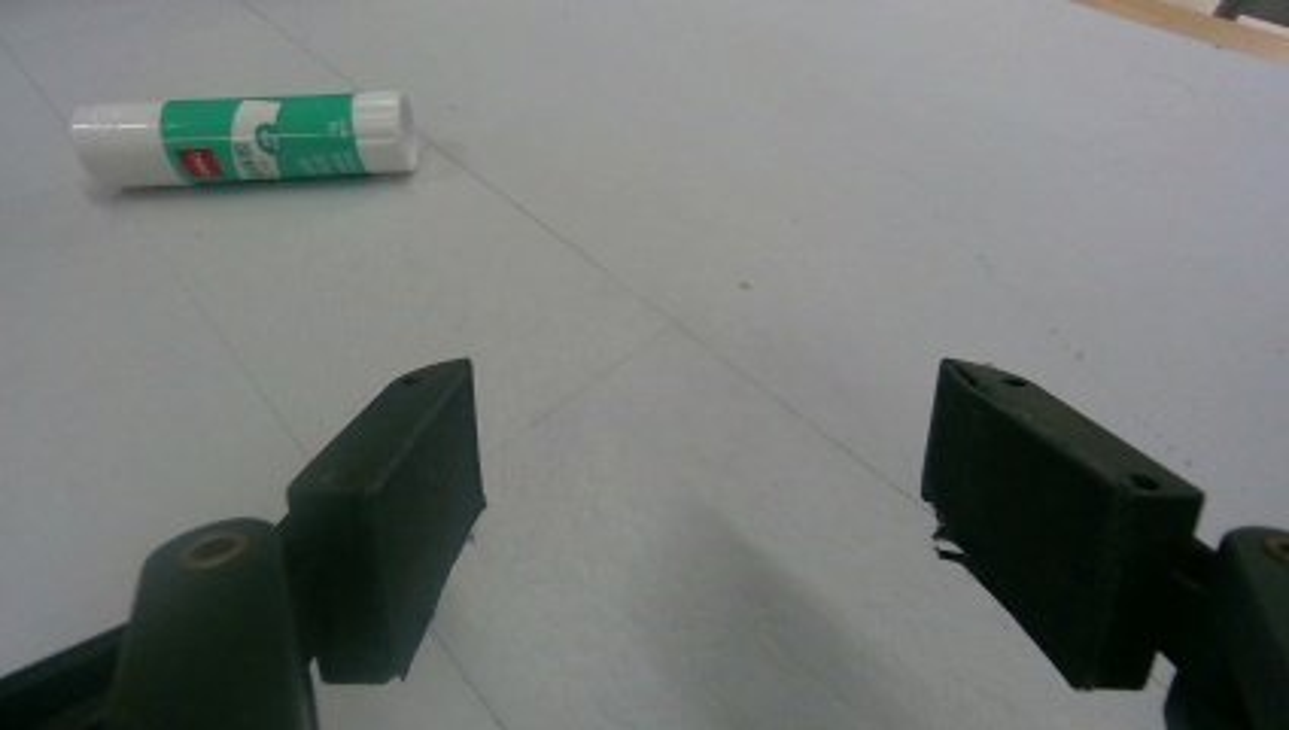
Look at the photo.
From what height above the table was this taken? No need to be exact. 5 inches
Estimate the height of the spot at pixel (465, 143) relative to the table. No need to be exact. 0 inches
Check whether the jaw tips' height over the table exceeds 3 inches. no
